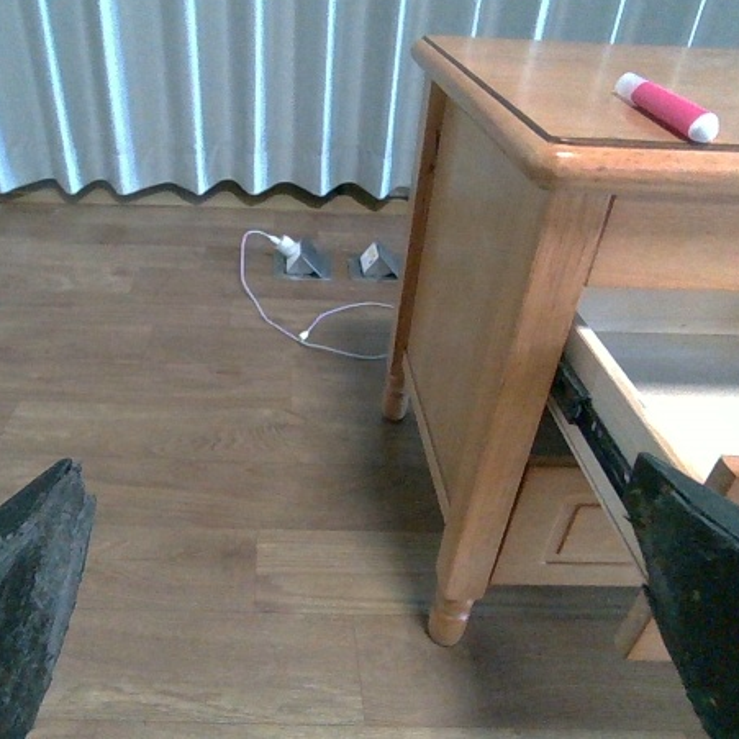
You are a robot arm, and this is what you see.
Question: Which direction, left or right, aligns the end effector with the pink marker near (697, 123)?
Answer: Relative to the gripper, the pink marker near (697, 123) is on the right.

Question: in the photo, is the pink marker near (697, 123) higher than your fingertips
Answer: Yes.

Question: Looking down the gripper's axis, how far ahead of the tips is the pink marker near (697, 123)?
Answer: The forward distance from the fingertips along the tool axis to the pink marker near (697, 123) is 29.2 cm.

